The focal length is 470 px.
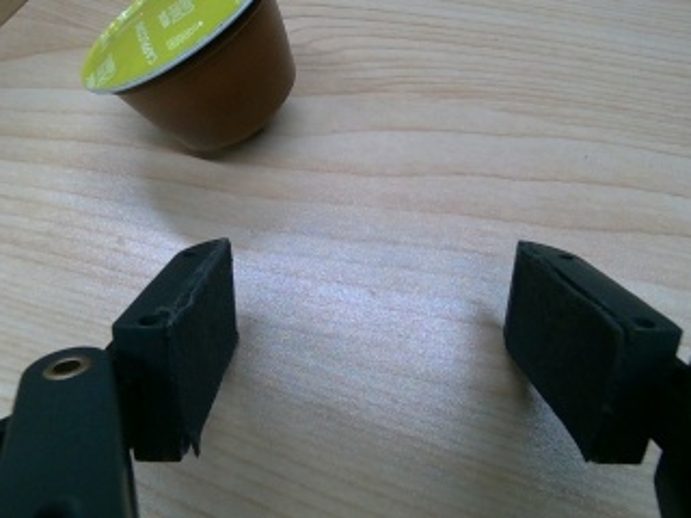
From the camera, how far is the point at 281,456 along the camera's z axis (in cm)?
9.3

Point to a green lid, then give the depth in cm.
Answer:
(167, 31), 9.8 cm

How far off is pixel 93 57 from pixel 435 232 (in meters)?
0.093

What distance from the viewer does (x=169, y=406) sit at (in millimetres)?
65

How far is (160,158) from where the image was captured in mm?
130

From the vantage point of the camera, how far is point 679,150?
136 mm

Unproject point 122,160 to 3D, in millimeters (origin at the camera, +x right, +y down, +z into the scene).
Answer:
(-62, -27, 129)

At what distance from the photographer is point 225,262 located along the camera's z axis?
9.0cm

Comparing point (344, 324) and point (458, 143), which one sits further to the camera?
point (458, 143)

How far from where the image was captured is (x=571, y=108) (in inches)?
5.63

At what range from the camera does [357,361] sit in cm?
10.3

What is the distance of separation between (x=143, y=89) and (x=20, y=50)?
0.297 ft

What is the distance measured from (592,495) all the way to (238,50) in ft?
0.375

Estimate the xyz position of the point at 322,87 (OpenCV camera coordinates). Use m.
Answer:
(-0.007, -0.053, 0.145)

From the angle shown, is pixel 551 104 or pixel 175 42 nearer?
pixel 175 42

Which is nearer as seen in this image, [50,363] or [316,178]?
[50,363]

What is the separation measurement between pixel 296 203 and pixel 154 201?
0.123 feet

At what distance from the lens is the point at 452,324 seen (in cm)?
10.8
